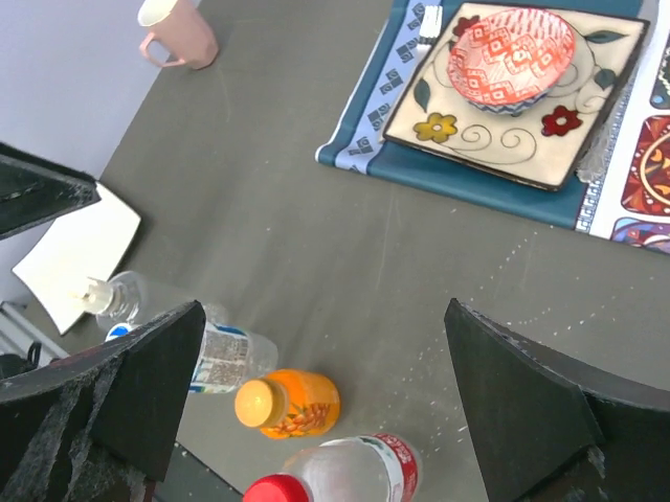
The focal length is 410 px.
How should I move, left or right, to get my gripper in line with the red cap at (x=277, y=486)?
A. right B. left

B

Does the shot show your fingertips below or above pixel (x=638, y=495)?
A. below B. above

B

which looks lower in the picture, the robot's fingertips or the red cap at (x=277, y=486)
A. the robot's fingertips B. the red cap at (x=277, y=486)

B

